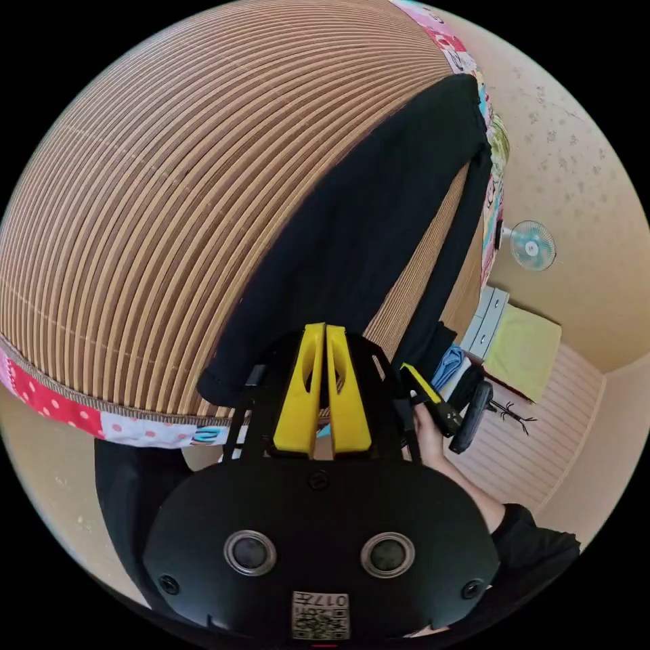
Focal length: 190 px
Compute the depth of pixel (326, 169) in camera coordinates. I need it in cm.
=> 17.3
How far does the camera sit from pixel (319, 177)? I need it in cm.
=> 17.3
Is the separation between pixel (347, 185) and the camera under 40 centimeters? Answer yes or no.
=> yes
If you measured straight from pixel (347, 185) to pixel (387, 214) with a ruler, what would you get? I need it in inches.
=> 3.0
